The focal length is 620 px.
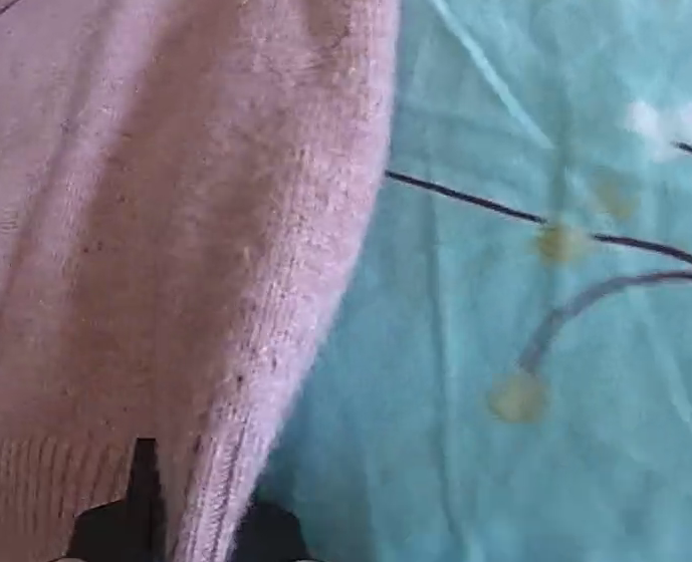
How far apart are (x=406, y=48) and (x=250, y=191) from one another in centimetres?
5.4

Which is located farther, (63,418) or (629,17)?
(63,418)

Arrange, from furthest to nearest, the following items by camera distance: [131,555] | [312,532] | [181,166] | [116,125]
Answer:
[116,125] → [181,166] → [312,532] → [131,555]

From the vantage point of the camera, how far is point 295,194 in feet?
0.379

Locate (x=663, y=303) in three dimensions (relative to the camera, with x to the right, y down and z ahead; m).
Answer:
(0.053, 0.003, 0.092)

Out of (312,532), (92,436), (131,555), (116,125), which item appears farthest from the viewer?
(116,125)

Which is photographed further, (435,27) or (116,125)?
(116,125)

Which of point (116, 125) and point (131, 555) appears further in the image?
point (116, 125)

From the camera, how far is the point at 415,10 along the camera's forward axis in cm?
14.6

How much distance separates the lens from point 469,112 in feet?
0.409

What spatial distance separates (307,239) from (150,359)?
4.7 cm

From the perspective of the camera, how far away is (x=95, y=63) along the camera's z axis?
223 mm

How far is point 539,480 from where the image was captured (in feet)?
0.302

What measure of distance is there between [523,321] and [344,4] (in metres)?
0.091

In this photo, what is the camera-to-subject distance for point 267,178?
12.2 cm

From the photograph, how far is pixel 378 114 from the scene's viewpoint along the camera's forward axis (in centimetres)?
12.5

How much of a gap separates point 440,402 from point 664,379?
39mm

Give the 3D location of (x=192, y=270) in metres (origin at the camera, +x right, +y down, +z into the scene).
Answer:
(-0.032, -0.002, 0.127)

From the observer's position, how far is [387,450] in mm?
104

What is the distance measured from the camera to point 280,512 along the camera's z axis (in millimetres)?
93

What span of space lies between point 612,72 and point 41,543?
16.0 centimetres

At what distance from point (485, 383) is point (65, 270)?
12.4cm

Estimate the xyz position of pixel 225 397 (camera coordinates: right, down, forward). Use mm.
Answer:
(-19, 19, 97)
